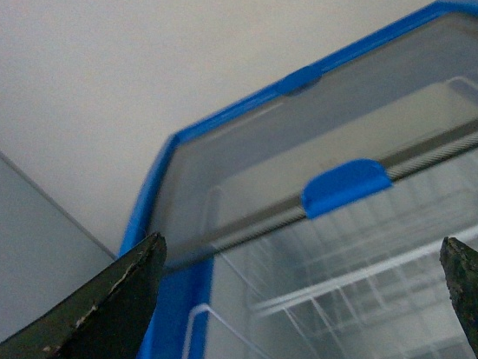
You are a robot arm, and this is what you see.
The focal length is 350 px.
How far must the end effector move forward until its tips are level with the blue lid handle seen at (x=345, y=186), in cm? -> 17.6 centimetres.
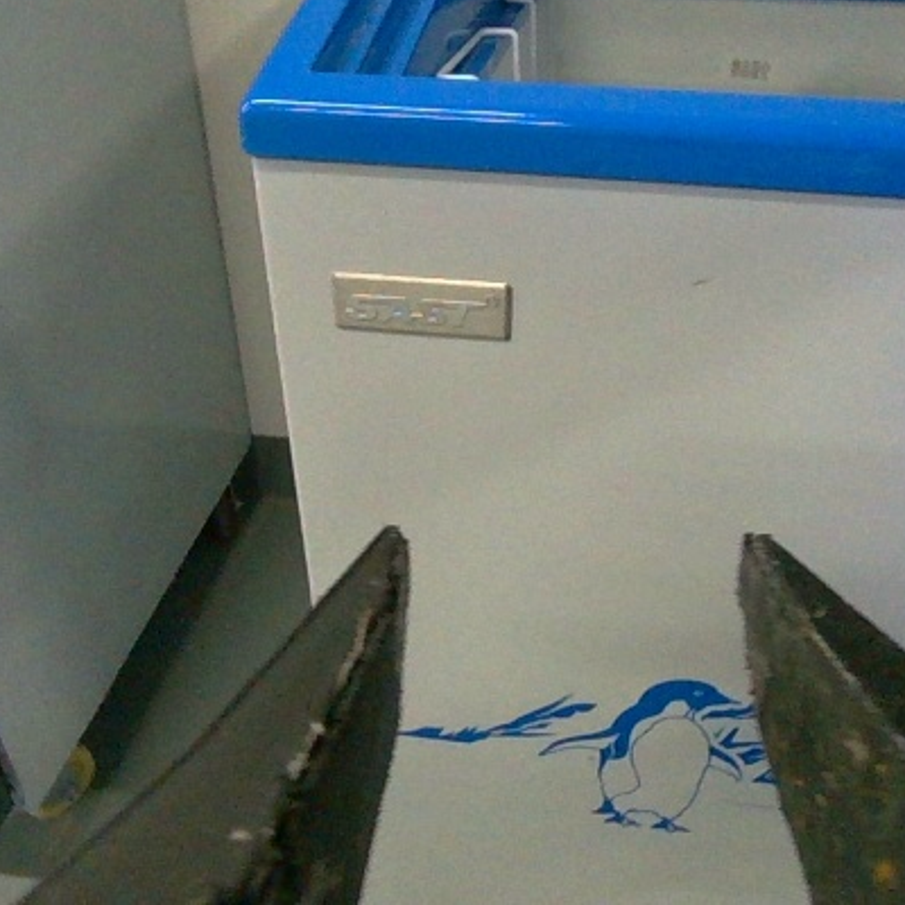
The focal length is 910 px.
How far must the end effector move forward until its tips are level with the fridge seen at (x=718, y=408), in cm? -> 22.6 centimetres.
